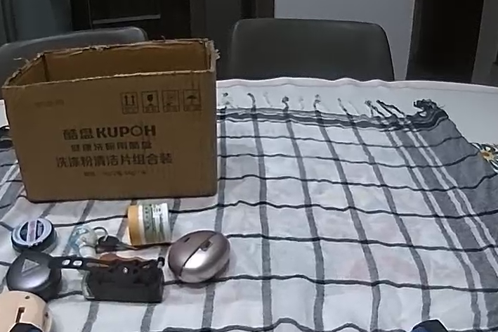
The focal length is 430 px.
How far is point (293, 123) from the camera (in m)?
0.66
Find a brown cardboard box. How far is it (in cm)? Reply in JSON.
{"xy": [119, 121], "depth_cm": 43.3}
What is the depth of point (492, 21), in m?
2.36
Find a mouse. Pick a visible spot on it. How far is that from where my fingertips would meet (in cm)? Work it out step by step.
Where the fingertips would meet: pixel (229, 320), depth ≈ 12.9 cm
Mouse: pixel (201, 254), depth ≈ 37.4 cm
Ahead = object depth − fingertip depth = 37.4 − 12.9 = 24.5 cm
Right of the fingertips ≈ -2.2 cm
Down from the fingertips ≈ 1.0 cm
Distance = √(ahead² + right² + down²) = √(24.5² + (-2.2)² + 1.0²) = 24.6 cm
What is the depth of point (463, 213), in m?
0.46
